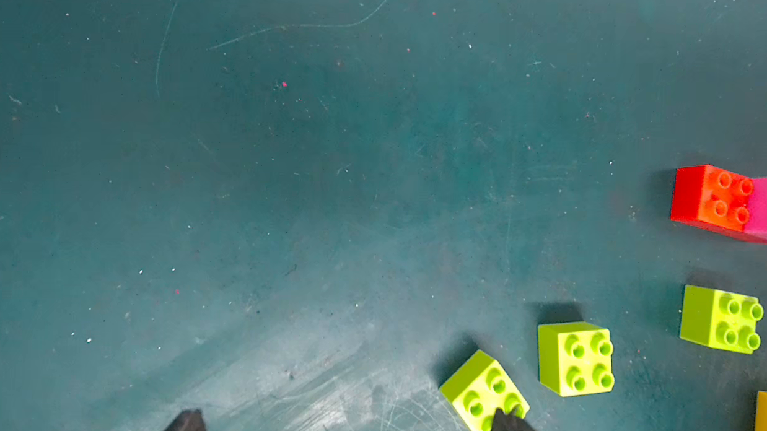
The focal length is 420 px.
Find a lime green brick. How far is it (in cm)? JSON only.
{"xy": [480, 390], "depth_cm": 21.6}
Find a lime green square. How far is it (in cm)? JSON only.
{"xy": [575, 346], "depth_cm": 22.0}
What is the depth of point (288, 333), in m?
0.22
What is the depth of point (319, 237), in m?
0.22
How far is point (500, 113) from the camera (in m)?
0.24
